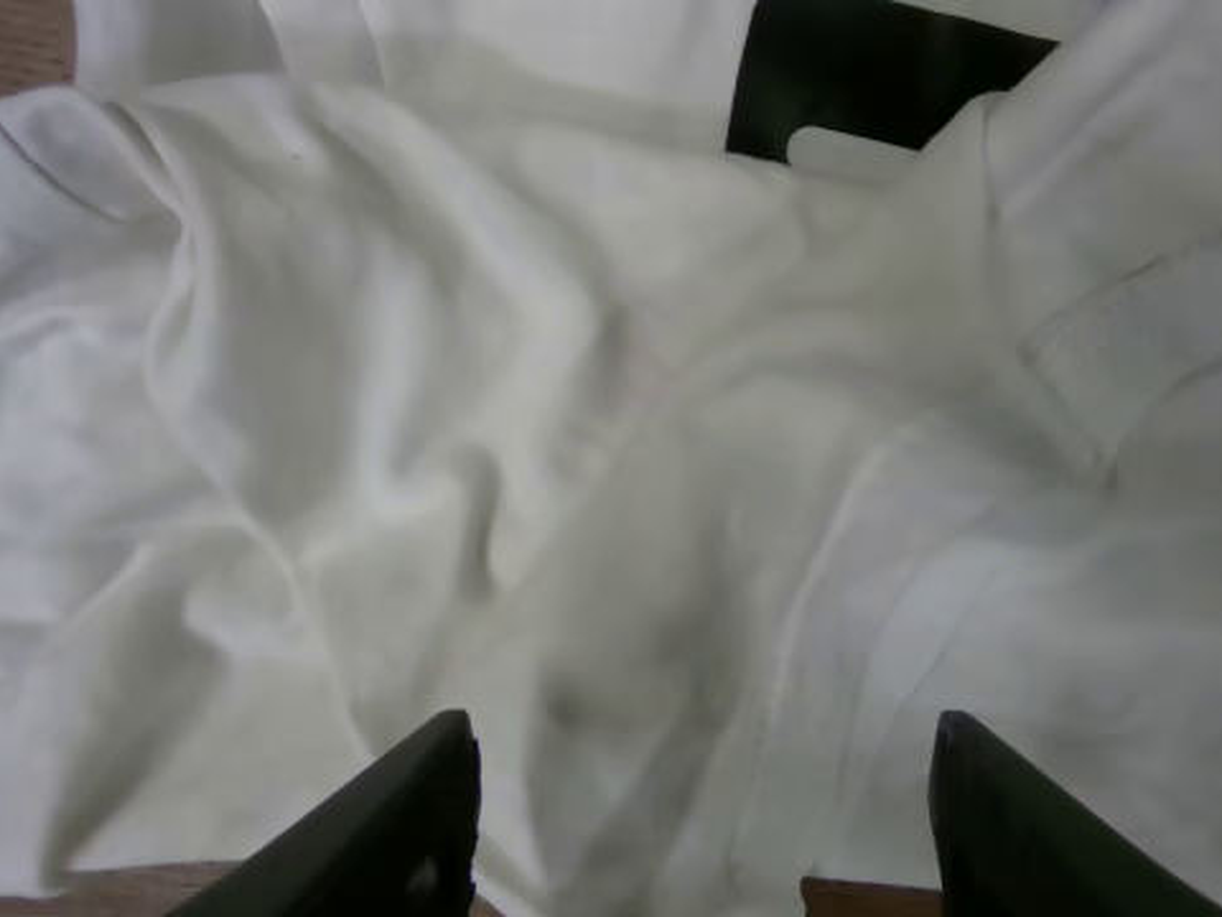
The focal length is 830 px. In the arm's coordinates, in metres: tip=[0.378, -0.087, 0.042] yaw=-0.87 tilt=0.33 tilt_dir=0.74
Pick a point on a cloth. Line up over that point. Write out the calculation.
Cloth: pixel (696, 457)
Going straight down, the gripper lands at: (709, 639)
Gap right in the picture: about -0.003 m
Gap up in the picture: about 0.030 m
Picture right, in the arm's axes = (cos(yaw), sin(yaw)) = (cos(-0.87), sin(-0.87)) = (0.645, -0.764)
Picture up, in the arm's axes = (-sin(yaw), cos(yaw)) = (0.764, 0.645)
Move = gap right * picture right + gap up * picture up = -0.003 * (0.645, -0.764) + 0.030 * (0.764, 0.645) = (0.021, 0.022) m
Target = tip + move = (0.378, -0.087) + (0.021, 0.022) = (0.399, -0.065) m
Distance to move = sqrt(0.021^2 + 0.022^2) = 0.030 m
Already lined up (within 0.02 m)? 0.030 >= 0.02, so no
